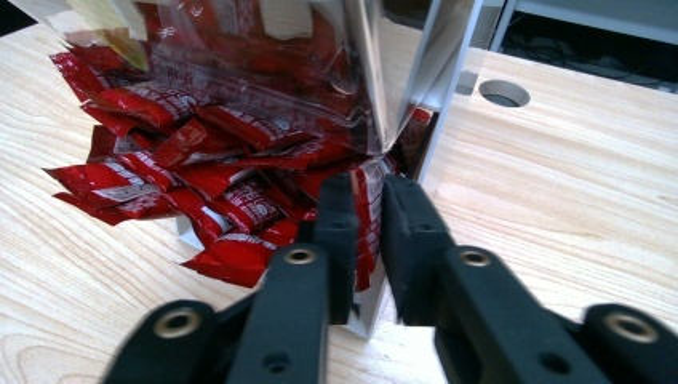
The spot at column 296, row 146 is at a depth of 0.108 m.
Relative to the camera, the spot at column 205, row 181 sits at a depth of 0.118 m.
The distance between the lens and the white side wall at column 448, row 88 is 0.106 m.
